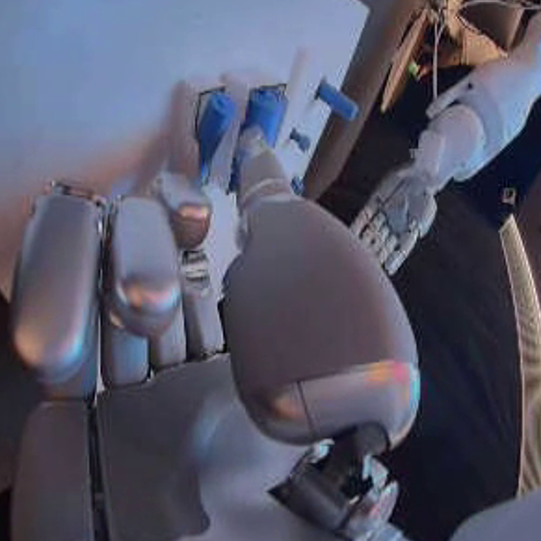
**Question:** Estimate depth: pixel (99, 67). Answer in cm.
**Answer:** 6.4

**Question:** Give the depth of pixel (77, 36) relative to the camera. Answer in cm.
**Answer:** 5.0

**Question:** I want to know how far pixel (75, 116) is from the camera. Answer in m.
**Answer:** 0.067

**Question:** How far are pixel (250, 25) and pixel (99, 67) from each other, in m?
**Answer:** 0.089

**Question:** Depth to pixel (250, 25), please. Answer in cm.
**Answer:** 11.2

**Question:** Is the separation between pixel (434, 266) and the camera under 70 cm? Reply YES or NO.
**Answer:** NO

